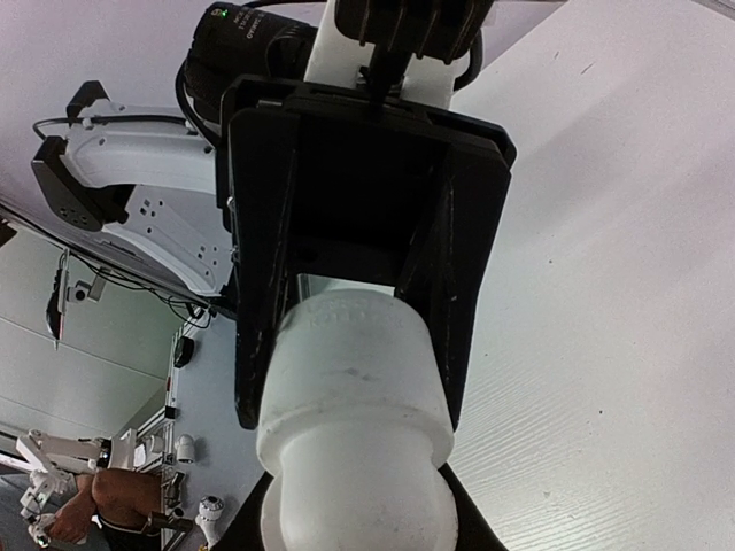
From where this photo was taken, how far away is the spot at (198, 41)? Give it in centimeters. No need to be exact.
16 cm.
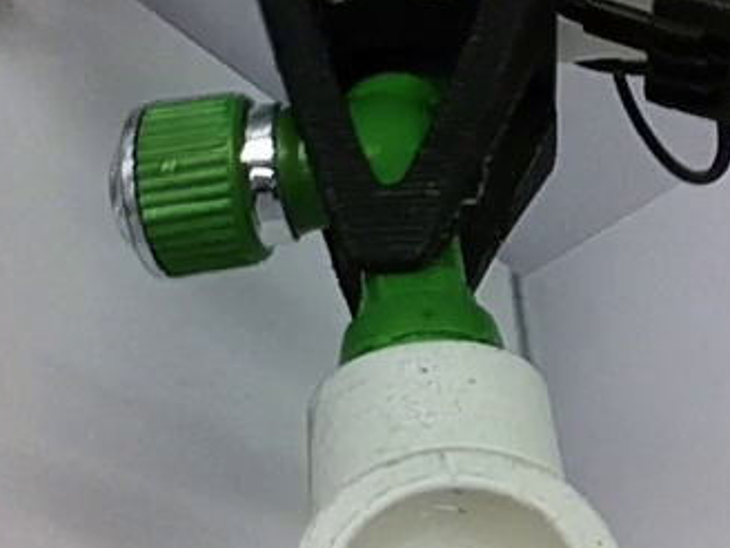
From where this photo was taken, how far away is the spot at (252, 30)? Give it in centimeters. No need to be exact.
73 cm.
